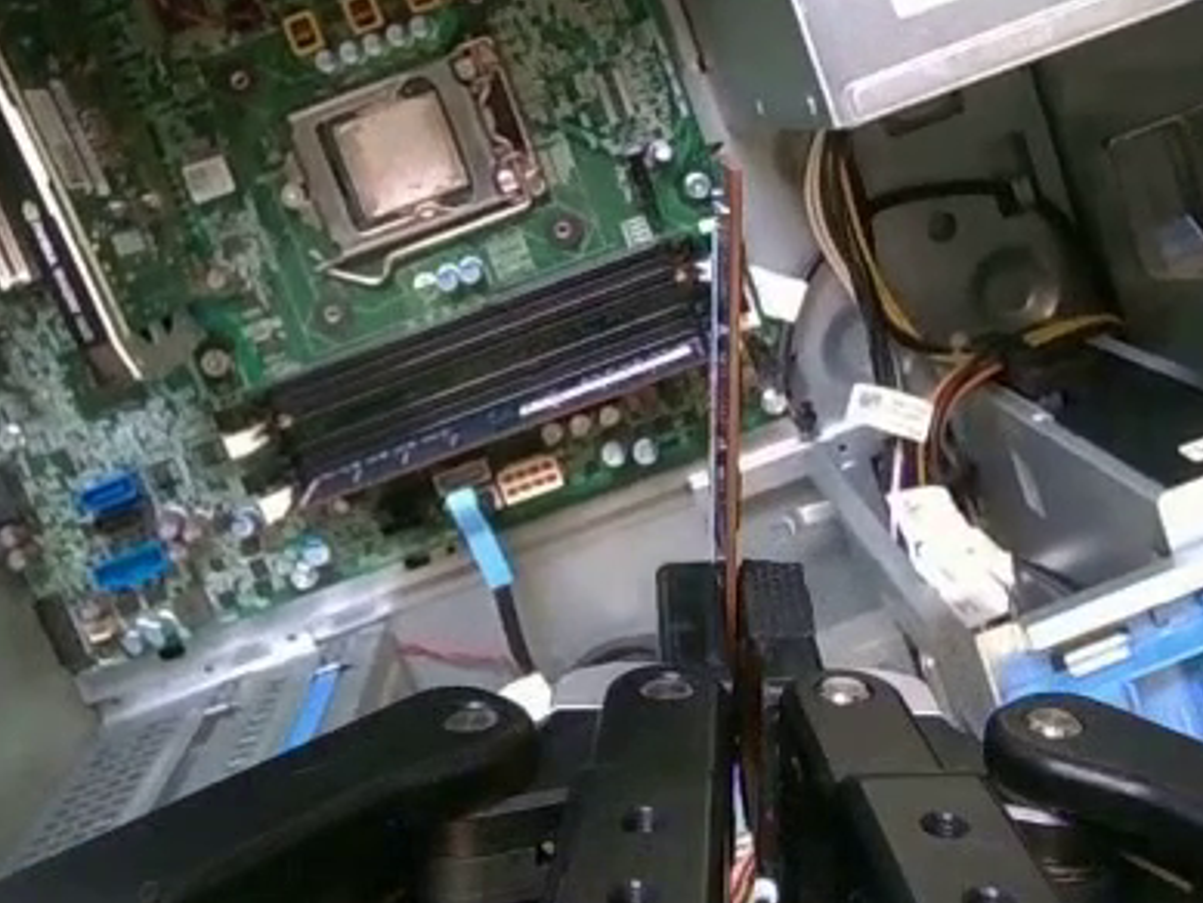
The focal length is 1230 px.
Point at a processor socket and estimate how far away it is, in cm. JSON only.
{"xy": [406, 162], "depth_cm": 36.6}
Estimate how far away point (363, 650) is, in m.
0.383
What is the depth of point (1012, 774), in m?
0.107
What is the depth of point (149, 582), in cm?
38.1
